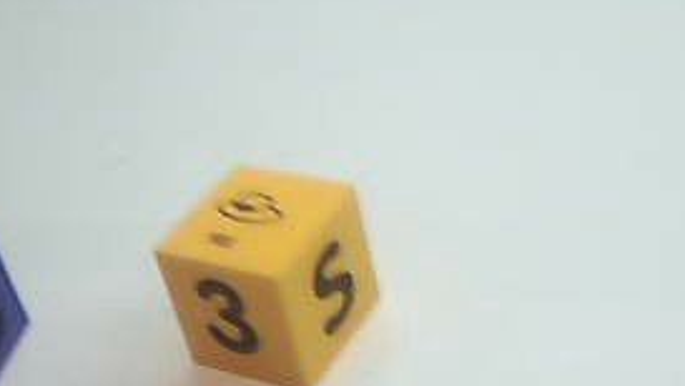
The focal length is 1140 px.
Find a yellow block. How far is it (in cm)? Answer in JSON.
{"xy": [269, 279], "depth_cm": 35.2}
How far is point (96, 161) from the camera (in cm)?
52.8
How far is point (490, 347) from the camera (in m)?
0.38
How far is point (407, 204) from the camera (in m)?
0.46
